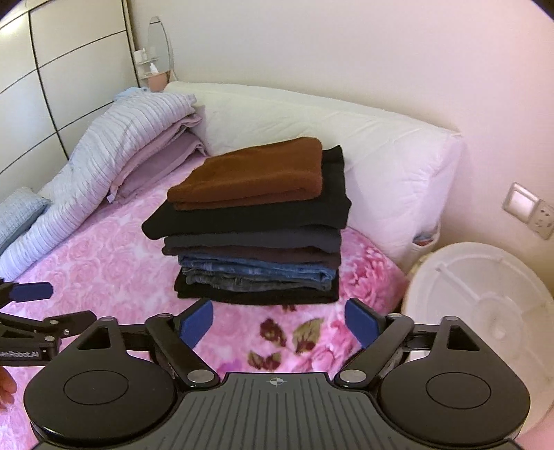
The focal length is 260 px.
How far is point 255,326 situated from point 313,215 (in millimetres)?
220

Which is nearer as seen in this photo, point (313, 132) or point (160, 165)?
point (313, 132)

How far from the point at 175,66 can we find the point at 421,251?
146.2cm

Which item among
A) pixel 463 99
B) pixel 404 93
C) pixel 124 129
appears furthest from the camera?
pixel 124 129

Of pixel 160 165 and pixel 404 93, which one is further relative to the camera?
pixel 160 165

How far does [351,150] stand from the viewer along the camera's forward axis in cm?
50.3

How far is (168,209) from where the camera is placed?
413mm

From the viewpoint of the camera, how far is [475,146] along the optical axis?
1.290 ft

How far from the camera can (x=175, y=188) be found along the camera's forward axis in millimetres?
393

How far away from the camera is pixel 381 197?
0.492m

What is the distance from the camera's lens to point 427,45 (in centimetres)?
35.3

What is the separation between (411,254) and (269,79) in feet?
2.255

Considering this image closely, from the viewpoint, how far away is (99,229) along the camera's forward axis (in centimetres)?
69.9

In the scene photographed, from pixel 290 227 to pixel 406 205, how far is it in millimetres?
259

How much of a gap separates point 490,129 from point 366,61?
32.5 cm

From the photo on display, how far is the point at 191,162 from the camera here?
0.913 meters

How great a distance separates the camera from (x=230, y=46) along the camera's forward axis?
77.0cm

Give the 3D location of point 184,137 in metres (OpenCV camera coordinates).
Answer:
(-0.375, -0.397, 0.901)

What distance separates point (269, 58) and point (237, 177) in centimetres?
56.8

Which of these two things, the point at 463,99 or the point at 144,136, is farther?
the point at 144,136

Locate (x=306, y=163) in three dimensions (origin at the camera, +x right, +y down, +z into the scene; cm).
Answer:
(4.0, -11.9, 38.7)

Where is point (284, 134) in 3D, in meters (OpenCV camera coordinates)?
(0.010, -0.268, 0.618)

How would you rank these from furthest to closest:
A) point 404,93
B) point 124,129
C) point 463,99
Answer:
point 124,129
point 404,93
point 463,99
